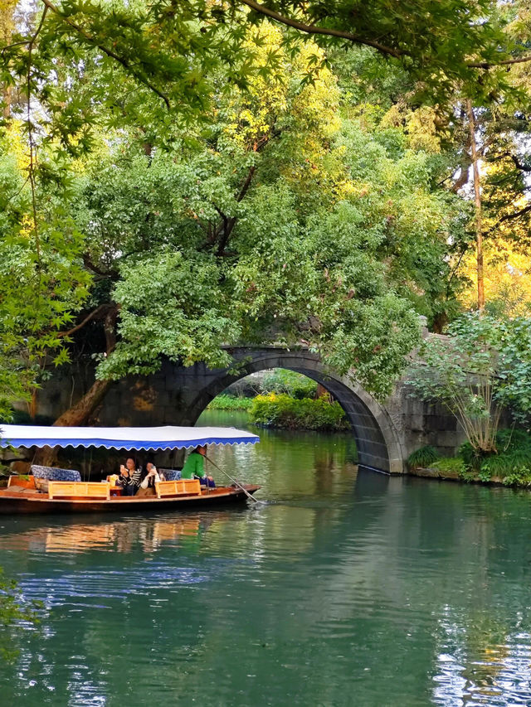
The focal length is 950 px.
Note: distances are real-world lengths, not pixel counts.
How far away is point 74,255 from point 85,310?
12582 mm

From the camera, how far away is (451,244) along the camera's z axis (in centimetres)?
2431

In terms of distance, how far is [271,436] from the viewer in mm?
31562

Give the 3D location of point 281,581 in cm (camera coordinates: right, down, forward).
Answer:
(18, 259, 1072)

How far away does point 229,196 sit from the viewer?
1498cm

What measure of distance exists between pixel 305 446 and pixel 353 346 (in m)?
12.5

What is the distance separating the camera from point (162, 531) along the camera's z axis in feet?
45.0

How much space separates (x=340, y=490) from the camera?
18438 mm

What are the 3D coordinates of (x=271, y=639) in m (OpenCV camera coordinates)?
(0.06, 2.57, 8.48)

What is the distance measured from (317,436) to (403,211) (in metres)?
14.3

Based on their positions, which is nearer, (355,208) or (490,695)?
(490,695)

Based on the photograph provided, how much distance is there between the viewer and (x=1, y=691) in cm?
699

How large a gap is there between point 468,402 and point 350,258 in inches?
178

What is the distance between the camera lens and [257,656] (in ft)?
26.1

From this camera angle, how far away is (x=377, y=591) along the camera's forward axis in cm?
1044

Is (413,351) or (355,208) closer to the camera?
(355,208)

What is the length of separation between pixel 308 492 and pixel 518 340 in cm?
495

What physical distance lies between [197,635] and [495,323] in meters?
11.7

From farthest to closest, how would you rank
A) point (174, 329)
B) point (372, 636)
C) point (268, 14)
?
point (174, 329) → point (372, 636) → point (268, 14)

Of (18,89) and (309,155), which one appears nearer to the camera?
(18,89)

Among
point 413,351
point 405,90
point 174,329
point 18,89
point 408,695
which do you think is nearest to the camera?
point 18,89

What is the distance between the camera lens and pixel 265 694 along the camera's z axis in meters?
7.09

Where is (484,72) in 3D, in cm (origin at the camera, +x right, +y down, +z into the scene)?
(100, -128, 432)
